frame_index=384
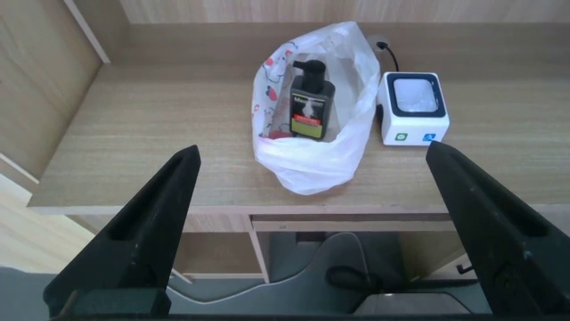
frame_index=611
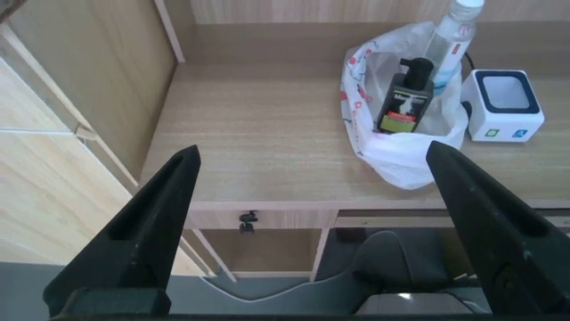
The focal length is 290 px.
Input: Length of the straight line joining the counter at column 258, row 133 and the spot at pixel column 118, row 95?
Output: 21.6 centimetres
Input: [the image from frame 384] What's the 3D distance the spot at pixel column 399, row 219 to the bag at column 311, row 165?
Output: 21.6 centimetres
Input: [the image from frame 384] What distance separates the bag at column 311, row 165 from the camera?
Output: 38.2 centimetres
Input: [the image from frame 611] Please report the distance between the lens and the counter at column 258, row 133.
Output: 49.6 centimetres
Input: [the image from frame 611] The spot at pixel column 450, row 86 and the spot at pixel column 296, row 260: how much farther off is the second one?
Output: 44.5 centimetres
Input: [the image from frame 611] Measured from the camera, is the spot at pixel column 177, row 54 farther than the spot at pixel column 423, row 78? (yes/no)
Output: yes
